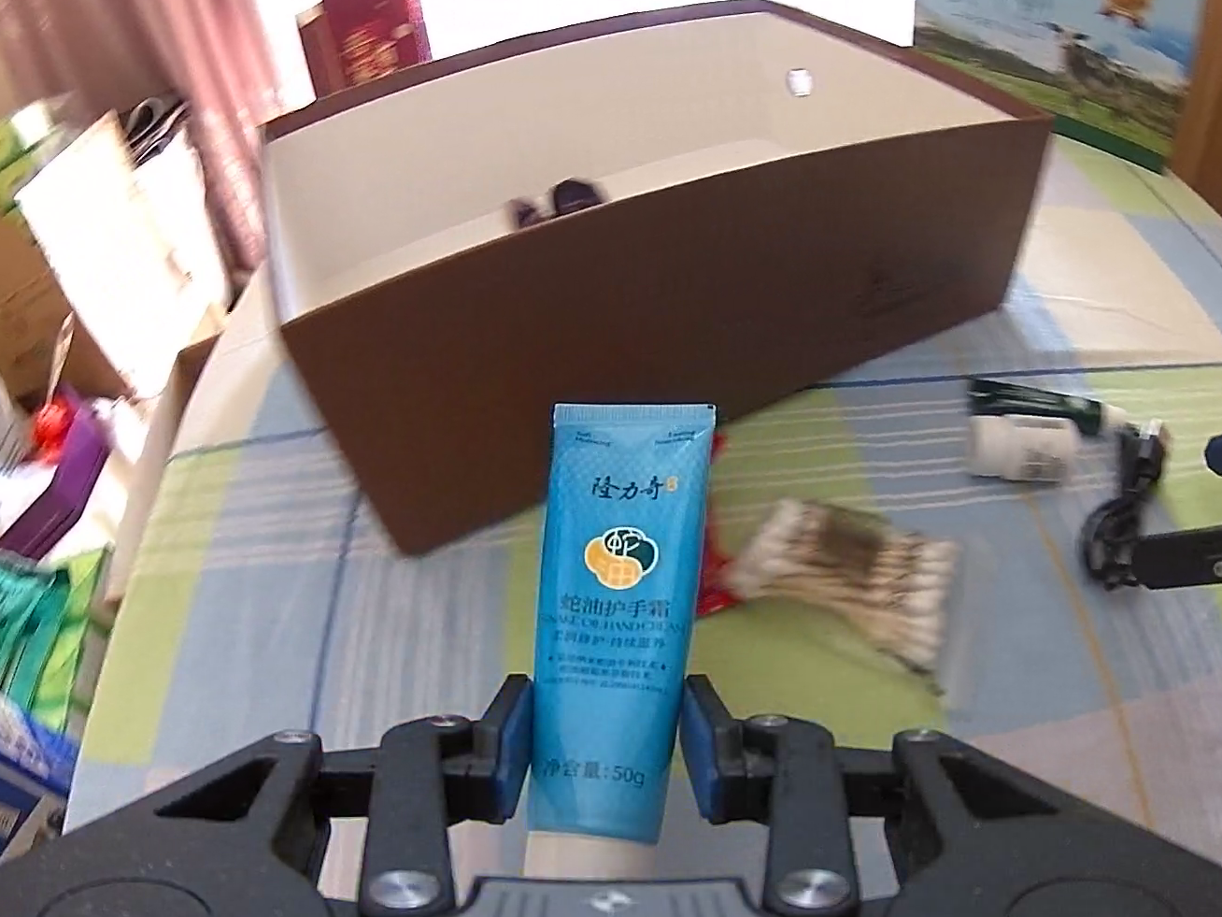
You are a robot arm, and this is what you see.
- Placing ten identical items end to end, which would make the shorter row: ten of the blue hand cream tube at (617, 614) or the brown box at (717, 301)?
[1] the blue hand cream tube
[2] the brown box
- [1] the blue hand cream tube
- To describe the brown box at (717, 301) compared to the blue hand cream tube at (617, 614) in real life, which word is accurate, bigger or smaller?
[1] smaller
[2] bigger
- [2] bigger
